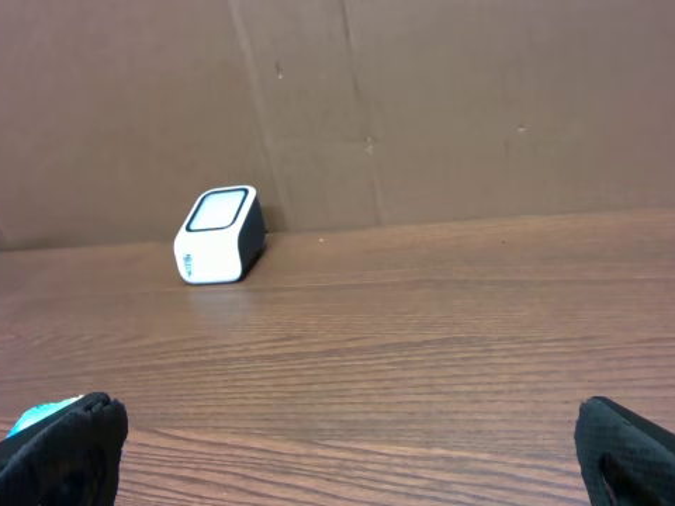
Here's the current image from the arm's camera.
Q: Is the spot at 2,368 at less than 30 cm from the camera?
Options: Yes | No
A: No
Q: Is the spot at 615,300 at less than 60 cm from the camera?
Options: No | Yes
A: Yes
Q: Is the spot at 644,225 at less than 80 cm from the camera?
Options: No | Yes
A: Yes
